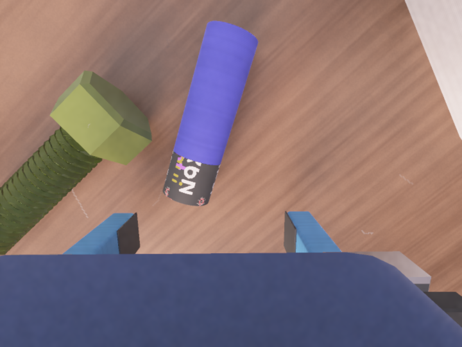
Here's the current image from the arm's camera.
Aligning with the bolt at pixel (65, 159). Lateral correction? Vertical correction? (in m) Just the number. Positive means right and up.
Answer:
(-0.053, +0.032)
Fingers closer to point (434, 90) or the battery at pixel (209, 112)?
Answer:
battery at pixel (209, 112)
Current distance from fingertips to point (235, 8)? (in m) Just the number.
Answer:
0.094
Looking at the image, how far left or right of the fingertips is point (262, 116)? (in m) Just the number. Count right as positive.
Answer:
+0.023
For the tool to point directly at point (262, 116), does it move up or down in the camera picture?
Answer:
up
